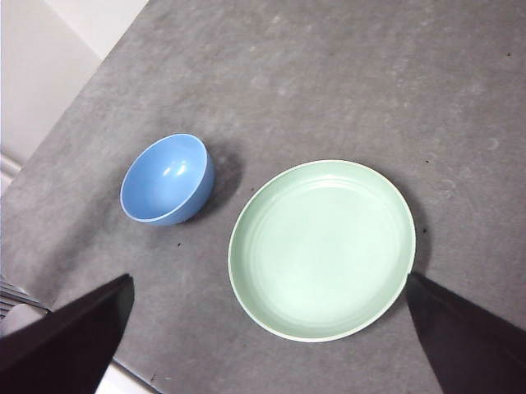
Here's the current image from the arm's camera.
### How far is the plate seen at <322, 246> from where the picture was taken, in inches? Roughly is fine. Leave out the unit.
16

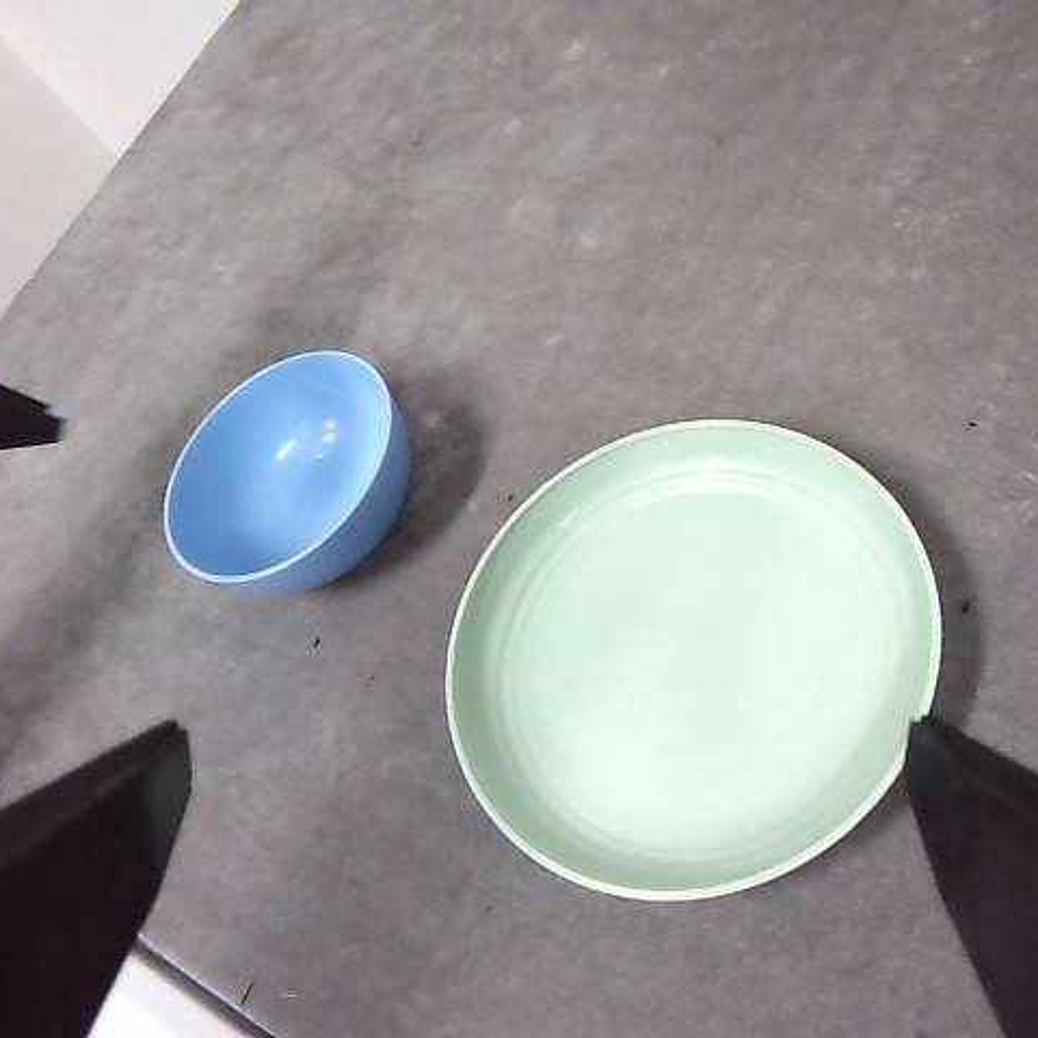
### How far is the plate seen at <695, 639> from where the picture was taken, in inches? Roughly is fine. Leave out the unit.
16

